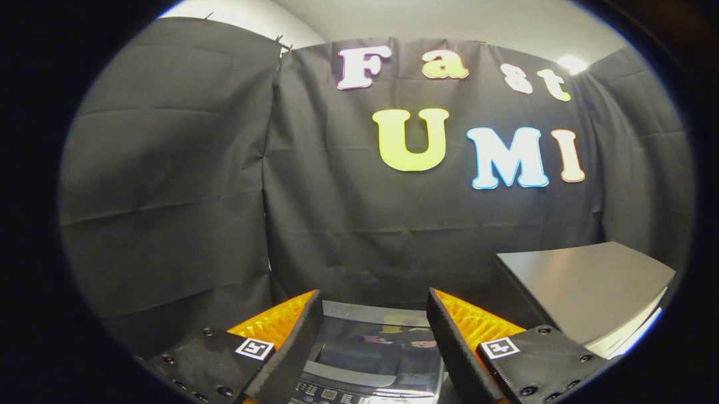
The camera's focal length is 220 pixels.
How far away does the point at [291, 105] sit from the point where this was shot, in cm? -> 87.0 centimetres
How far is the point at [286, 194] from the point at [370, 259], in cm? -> 45.0 centimetres
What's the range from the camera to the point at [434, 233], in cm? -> 82.9 centimetres
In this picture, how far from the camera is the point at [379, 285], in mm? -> 860 millimetres
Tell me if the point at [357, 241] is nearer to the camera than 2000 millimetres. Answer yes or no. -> Yes
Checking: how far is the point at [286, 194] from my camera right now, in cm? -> 83.6 centimetres
